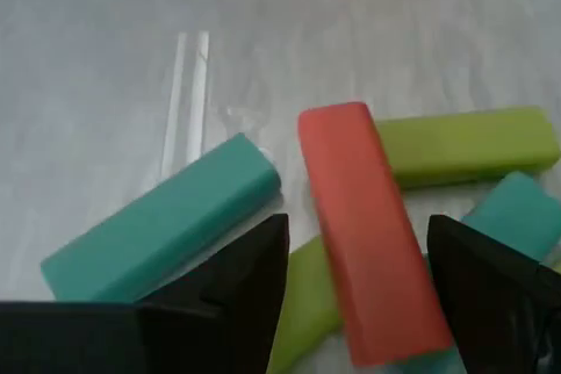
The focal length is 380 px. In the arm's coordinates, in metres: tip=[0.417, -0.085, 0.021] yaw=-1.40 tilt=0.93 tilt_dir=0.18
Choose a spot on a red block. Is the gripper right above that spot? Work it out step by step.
Red block: pixel (371, 250)
Going straight down, the gripper lands at: (348, 234)
Error right in the picture ≈ 0.005 m
Error up in the picture ≈ -0.009 m
Picture right, in the arm's axes = (cos(yaw), sin(yaw)) = (cos(-1.40), sin(-1.40)) = (0.170, -0.985)
Picture up, in the arm's axes = (-sin(yaw), cos(yaw)) = (0.985, 0.170)
Move = error right * picture right + error up * picture up = 0.005 * (0.170, -0.985) + (-0.009) * (0.985, 0.170) = (-0.008, -0.006) m
Target = tip + move = (0.417, -0.085) + (-0.008, -0.006) = (0.409, -0.091) m
Length of the move = sqrt((-0.008)^2 + (-0.006)^2) = 0.010 m
Lined up (within 0.02 m)? 0.010 < 0.02, so yes
